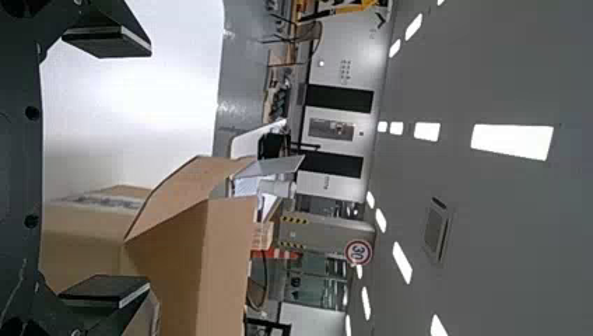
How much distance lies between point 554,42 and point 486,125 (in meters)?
0.989

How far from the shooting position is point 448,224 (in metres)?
3.911

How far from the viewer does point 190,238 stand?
1.024 feet

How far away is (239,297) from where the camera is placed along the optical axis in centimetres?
37.9

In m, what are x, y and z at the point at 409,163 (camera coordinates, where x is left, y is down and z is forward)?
(-2.301, -0.078, 6.202)

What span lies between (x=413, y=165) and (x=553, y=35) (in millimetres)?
3579

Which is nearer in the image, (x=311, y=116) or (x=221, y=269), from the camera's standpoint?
(x=221, y=269)

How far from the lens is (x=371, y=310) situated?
7568 millimetres

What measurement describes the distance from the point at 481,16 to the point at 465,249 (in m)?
2.922

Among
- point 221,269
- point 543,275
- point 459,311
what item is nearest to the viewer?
point 221,269

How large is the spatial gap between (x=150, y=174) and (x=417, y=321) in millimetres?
5094

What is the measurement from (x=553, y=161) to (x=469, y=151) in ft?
4.597

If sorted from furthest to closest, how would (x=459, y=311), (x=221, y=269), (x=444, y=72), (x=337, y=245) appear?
(x=337, y=245) > (x=444, y=72) > (x=459, y=311) > (x=221, y=269)

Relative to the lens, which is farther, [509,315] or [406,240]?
[406,240]

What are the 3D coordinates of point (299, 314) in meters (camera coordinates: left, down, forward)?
(-0.119, 5.649, 11.546)

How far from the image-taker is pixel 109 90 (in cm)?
35.1

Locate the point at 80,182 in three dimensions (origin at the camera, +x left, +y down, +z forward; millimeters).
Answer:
(235, 17, 326)

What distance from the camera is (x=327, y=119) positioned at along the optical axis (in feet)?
35.660

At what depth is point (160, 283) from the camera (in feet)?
1.027

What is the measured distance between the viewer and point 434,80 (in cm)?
534.8

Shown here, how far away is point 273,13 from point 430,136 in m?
3.180

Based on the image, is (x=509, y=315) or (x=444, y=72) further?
(x=444, y=72)

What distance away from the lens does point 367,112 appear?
10589 mm
